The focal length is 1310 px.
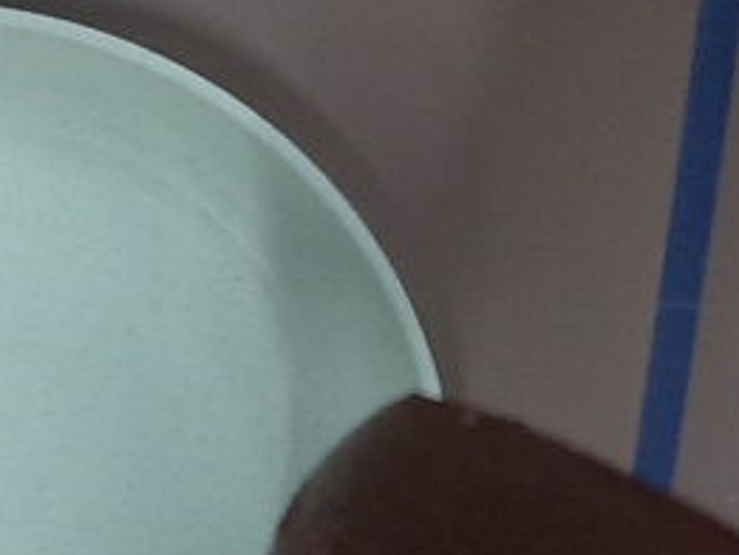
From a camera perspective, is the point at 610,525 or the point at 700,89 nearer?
the point at 610,525

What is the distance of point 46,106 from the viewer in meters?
0.257

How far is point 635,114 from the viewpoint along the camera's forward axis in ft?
0.922

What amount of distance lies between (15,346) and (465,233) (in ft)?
0.318

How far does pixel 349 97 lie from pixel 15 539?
4.56 inches

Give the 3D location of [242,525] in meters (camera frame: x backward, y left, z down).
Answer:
(-0.284, 0.027, 0.053)

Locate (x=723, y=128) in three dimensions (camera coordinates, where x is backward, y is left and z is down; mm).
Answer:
(-284, -77, -32)

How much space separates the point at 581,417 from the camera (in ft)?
0.958

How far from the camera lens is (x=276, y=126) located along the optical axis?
273 mm

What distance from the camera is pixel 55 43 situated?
24.3 cm

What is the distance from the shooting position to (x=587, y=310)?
0.288 metres

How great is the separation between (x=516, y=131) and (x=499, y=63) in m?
0.015

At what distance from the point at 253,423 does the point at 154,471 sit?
0.023m

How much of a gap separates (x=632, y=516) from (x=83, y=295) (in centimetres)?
16.0

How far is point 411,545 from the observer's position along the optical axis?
0.139 meters

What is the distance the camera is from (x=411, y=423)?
15.9 centimetres

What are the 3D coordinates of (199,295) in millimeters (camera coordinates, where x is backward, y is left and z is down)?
(-274, 35, 4)

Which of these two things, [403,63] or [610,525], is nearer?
[610,525]

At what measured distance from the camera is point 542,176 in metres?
0.281

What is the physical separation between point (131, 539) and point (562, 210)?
115 mm
